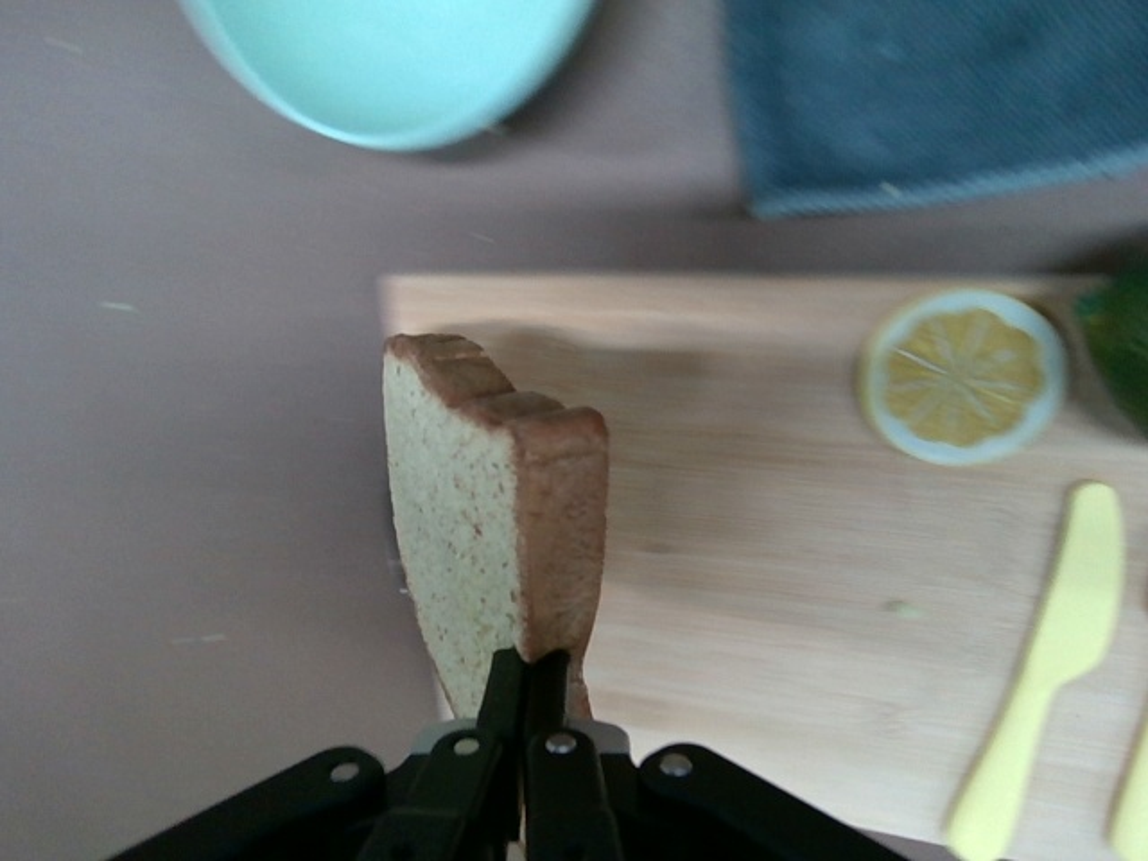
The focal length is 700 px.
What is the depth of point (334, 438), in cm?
31.7
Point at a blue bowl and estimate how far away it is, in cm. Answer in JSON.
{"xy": [372, 72], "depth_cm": 23.0}
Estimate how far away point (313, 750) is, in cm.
41.2
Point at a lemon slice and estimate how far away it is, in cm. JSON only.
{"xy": [965, 368], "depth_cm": 21.9}
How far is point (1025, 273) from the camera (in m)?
0.214
